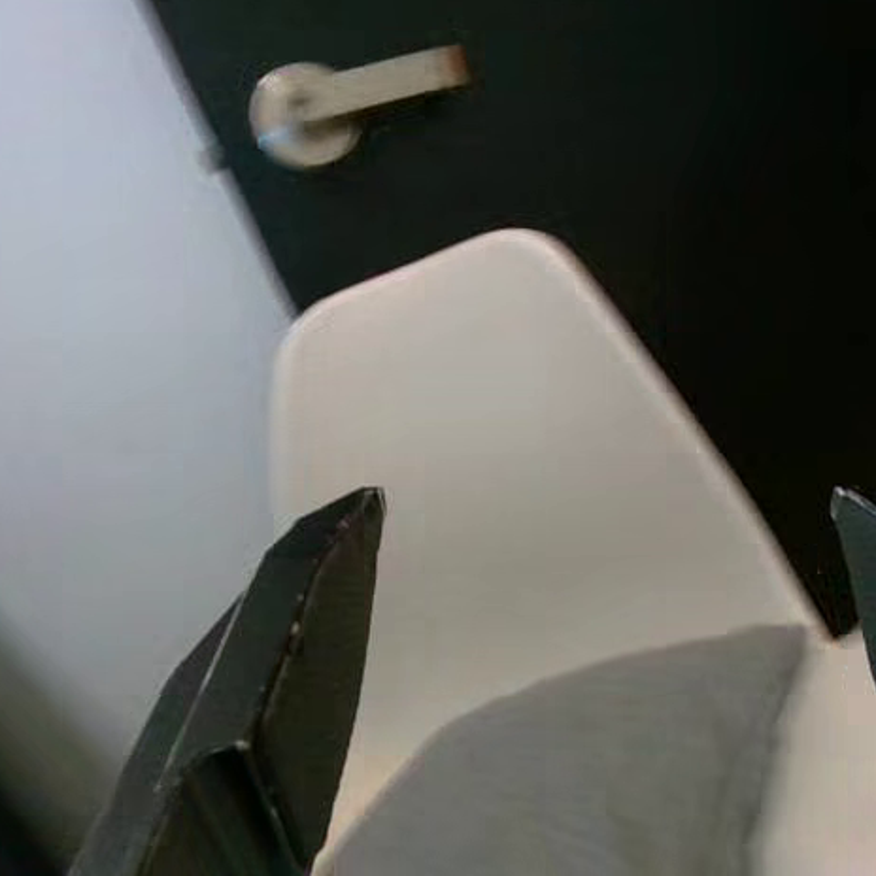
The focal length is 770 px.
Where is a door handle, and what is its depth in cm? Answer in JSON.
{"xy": [308, 106], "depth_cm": 52.7}
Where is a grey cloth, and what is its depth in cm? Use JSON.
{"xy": [623, 767], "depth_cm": 34.6}
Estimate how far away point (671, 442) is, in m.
0.490
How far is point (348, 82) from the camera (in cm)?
52.1
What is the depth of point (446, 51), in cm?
52.1
